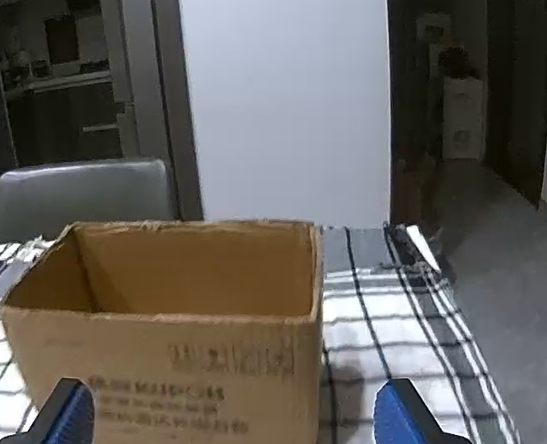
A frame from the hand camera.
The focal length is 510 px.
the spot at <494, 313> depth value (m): 1.8
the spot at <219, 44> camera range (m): 1.4
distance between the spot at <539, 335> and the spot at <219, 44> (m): 1.4
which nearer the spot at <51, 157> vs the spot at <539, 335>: spot at <539, 335>
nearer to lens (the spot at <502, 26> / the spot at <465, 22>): spot at <502, 26>
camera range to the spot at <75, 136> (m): 3.5
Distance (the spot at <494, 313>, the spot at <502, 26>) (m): 2.1
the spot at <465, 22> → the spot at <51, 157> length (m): 3.2
